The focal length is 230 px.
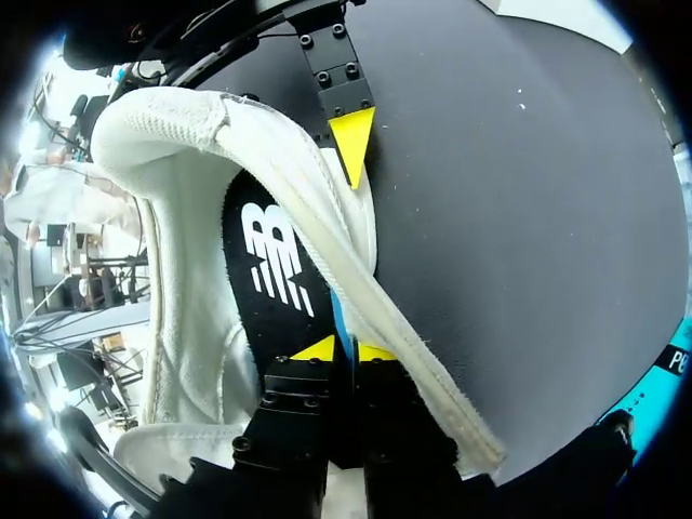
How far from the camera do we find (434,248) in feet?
0.381

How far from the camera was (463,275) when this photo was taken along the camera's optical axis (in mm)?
112

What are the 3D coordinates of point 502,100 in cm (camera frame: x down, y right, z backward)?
(-10.0, 10.0, -9.7)

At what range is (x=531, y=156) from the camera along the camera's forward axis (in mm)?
95

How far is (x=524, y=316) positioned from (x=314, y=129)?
175mm

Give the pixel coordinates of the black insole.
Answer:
(270, 260)

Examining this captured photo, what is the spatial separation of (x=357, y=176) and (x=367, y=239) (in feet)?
0.098

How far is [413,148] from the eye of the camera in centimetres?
11.7

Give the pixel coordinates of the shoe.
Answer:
(184, 270)

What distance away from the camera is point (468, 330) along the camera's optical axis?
0.365 feet

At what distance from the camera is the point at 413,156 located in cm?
11.7

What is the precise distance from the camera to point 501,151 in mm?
101

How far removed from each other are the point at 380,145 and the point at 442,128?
4.0 cm

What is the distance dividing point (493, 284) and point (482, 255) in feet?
0.058

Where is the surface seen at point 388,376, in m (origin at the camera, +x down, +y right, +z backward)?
(0.047, 0.016, -0.078)

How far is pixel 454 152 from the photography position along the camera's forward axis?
0.361 ft
